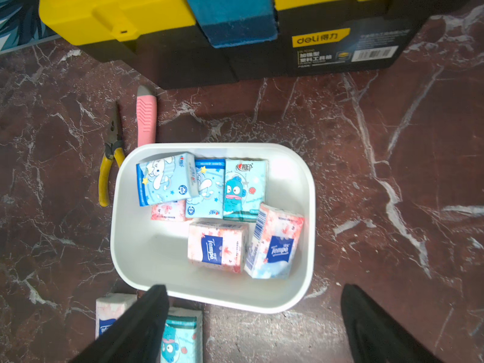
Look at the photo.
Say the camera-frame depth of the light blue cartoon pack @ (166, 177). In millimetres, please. 252 mm
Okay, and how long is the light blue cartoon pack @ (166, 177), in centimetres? 7.6 cm
